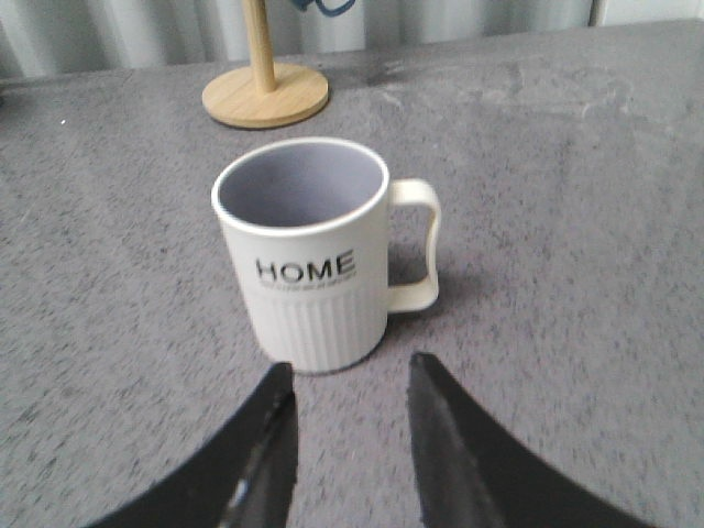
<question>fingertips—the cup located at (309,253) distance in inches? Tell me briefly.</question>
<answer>I'd put it at 4.2 in.</answer>
